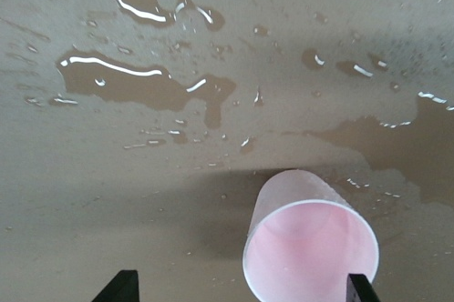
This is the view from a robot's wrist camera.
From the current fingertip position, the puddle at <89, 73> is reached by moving 4 inches to the left, 5 inches up and 4 inches forward.
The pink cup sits 5 inches from the gripper's fingertips.
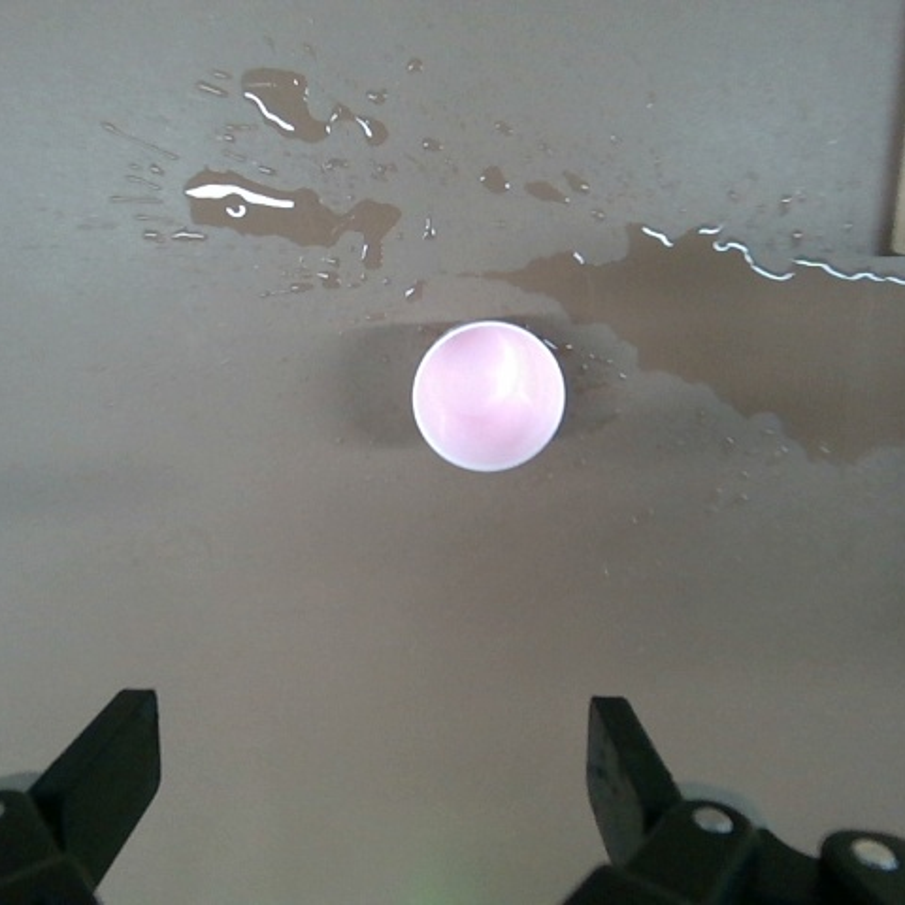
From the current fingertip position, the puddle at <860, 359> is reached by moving 11 inches to the right, 4 inches up and 12 inches forward.
